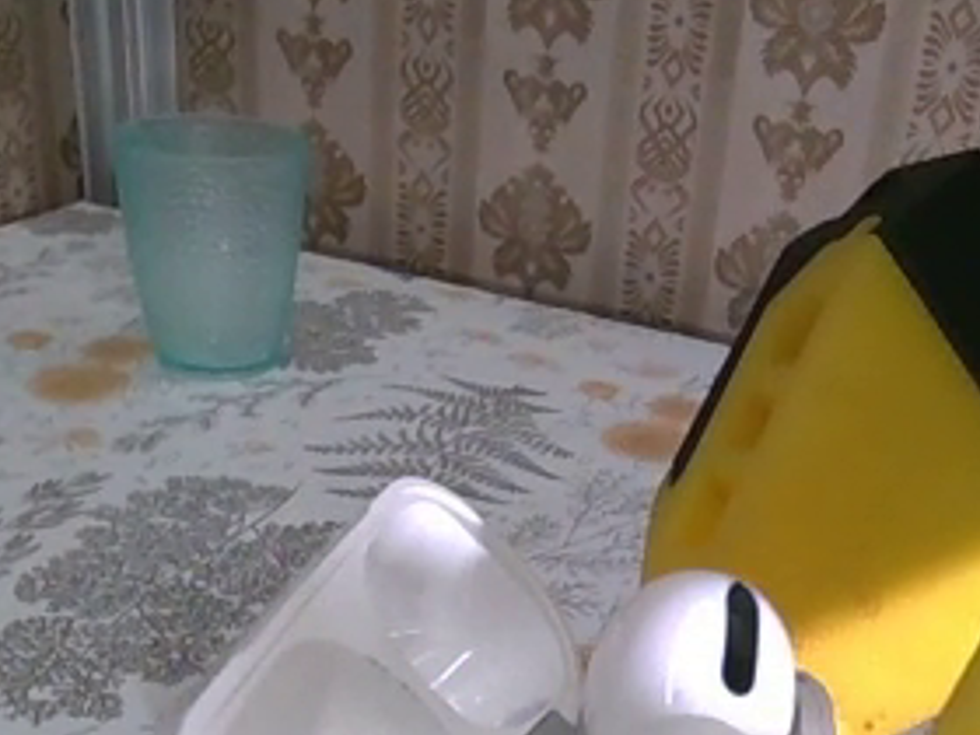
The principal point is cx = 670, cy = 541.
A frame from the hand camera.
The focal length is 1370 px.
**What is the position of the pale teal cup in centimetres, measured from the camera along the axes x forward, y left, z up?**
[53.8, 18.2, 14.3]

